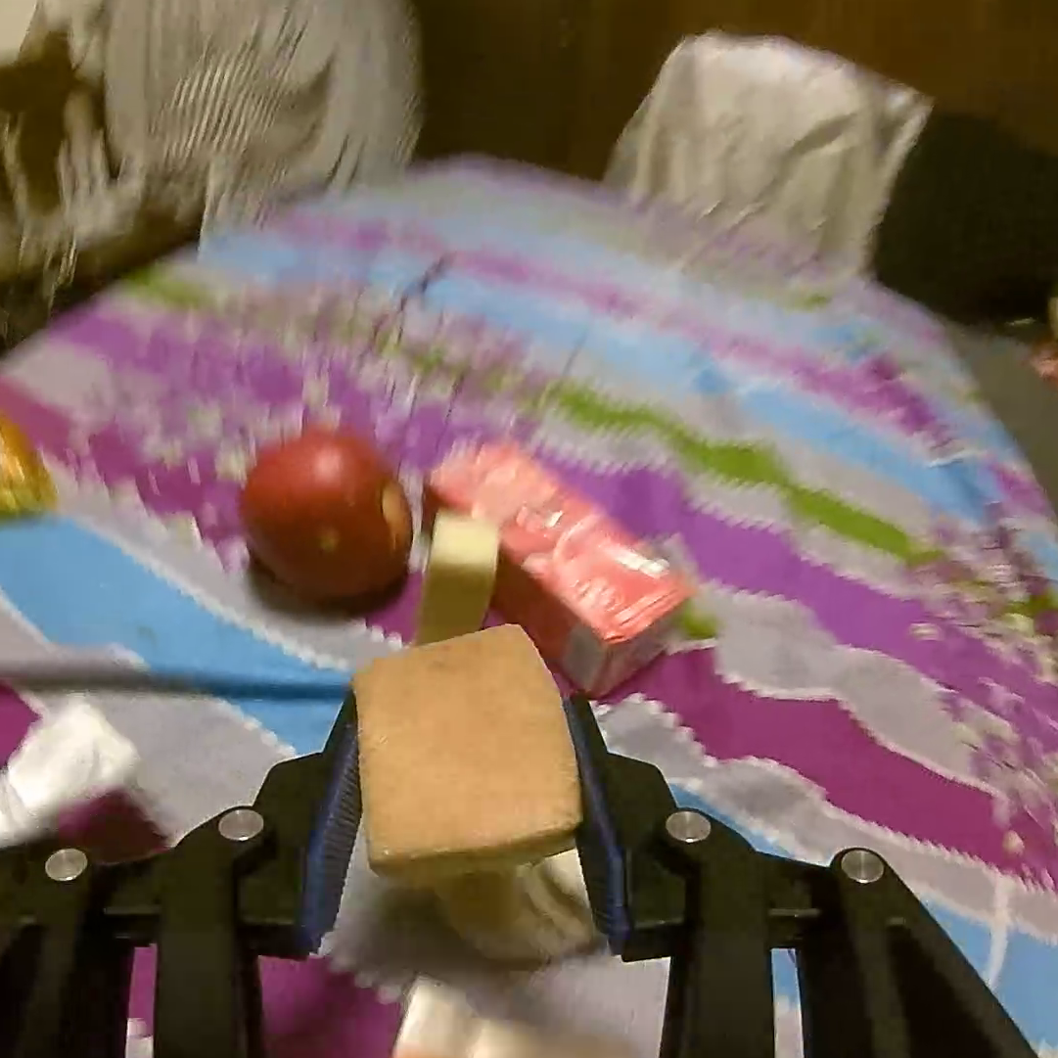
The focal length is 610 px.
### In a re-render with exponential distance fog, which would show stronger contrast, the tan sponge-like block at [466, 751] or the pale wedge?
the tan sponge-like block

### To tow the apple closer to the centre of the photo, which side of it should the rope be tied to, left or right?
right

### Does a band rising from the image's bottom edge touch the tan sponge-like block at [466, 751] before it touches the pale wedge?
yes

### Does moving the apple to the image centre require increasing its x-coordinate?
yes

